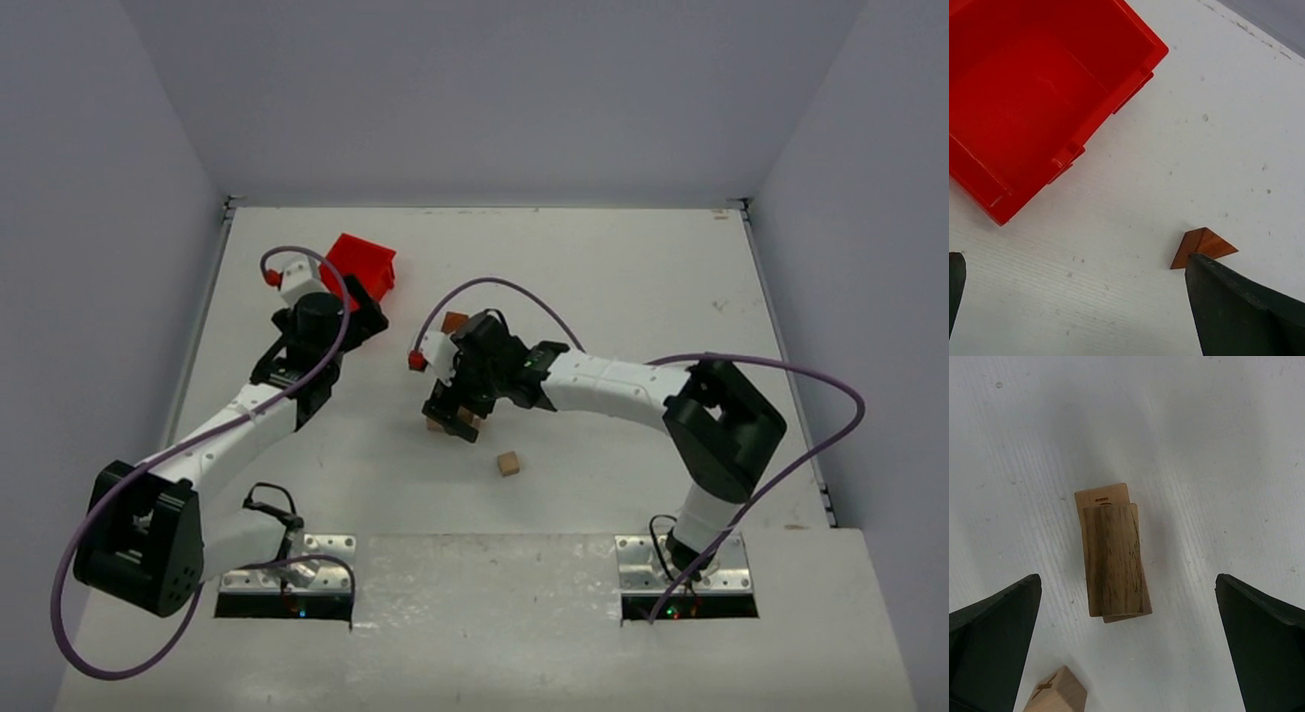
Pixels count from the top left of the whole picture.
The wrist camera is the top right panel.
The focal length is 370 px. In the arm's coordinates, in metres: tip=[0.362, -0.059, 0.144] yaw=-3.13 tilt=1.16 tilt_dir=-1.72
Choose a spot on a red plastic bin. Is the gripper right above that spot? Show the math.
Red plastic bin: pixel (1020, 84)
Spot straight below the gripper: (1009, 301)
Error right in the picture ≈ -0.005 m (measured in the arm's xy plane; from this camera angle, the point appears right of the landing spot)
Error up in the picture ≈ 0.178 m
Picture right, in the arm's axes = (cos(yaw), sin(yaw)) = (cos(-3.13), sin(-3.13)) = (-1.000, -0.012)
Picture up, in the arm's axes = (-sin(yaw), cos(yaw)) = (0.012, -1.000)
Move = error right * picture right + error up * picture up = -0.005 * (-1.000, -0.012) + 0.178 * (0.012, -1.000) = (0.007, -0.178) m
Goal = tip + move = (0.362, -0.059) + (0.007, -0.178) = (0.369, -0.237) m
Length of the move = sqrt(0.007^2 + (-0.178)^2) = 0.178 m
Lined up (within 0.02 m)? 0.178 >= 0.02, so no
